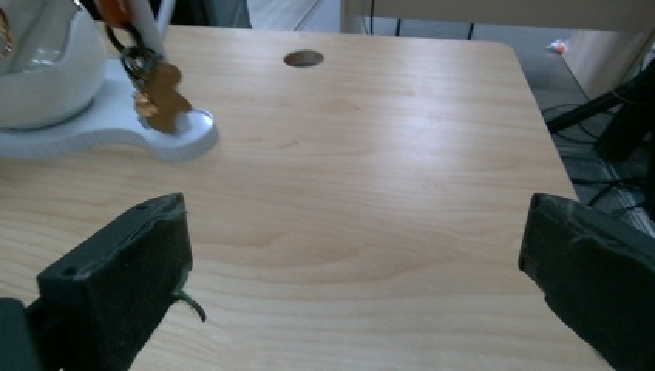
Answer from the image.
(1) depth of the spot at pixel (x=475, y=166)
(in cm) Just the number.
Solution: 27
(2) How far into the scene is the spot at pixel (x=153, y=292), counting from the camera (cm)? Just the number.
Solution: 7
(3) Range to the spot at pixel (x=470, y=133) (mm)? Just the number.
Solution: 296
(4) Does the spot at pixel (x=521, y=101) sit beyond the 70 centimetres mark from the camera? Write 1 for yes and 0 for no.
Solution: 0
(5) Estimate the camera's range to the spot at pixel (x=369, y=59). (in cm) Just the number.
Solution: 41
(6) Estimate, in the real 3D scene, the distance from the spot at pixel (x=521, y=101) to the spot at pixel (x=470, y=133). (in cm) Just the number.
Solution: 8
